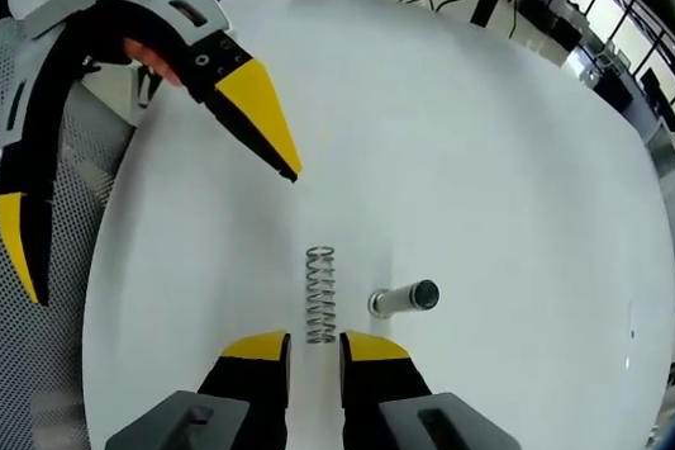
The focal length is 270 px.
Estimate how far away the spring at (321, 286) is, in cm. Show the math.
Actual span: about 5.5 cm
Edges: (321, 246), (321, 344)
Span in the image = 344 - 246 = 98 px
Distance = focal length * actual span / span in the image = 270 * 5.5 / 98 = 15.2 cm
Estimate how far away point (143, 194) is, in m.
0.165
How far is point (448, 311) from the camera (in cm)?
13.9
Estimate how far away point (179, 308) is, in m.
0.138
